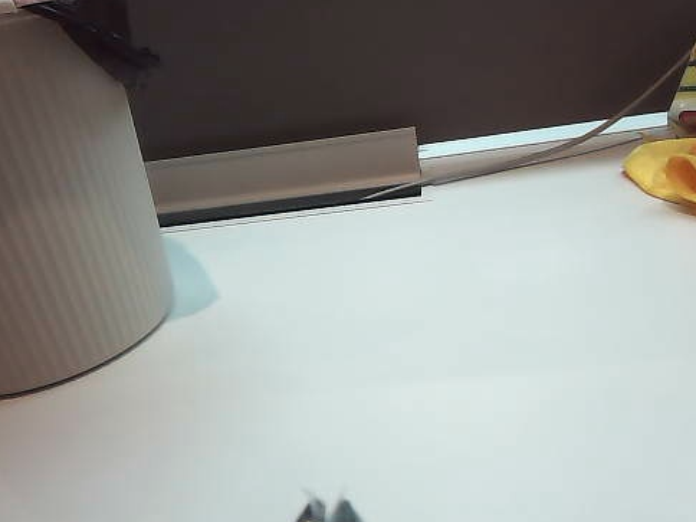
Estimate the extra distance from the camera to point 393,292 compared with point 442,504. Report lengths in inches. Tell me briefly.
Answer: 8.1 in farther.
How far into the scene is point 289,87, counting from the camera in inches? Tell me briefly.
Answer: Depth: 31.4 in.
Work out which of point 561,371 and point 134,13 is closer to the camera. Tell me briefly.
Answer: That would be point 561,371.
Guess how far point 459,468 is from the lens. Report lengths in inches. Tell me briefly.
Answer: Roughly 13.2 in.
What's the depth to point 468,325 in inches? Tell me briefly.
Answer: Somewhere near 18.0 in.
